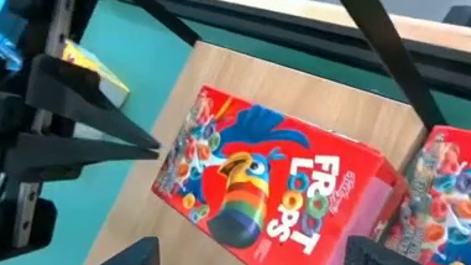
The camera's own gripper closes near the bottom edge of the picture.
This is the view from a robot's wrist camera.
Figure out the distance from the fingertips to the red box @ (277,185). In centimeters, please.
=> It measures 8.7 cm.
